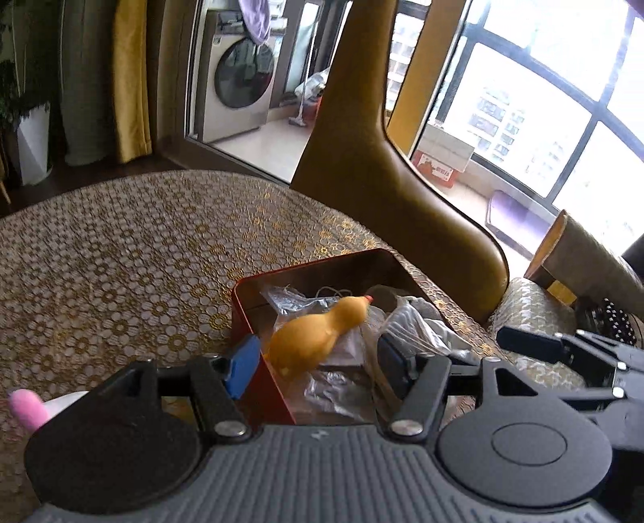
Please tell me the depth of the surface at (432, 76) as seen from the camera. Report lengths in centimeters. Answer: 66.2
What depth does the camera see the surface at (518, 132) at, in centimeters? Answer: 171.2
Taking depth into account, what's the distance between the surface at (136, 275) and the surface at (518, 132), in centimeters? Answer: 242.2
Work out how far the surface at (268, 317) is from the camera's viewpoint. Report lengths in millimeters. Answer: 297
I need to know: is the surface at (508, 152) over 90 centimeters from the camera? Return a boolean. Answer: True
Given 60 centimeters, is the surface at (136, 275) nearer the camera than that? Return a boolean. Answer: True
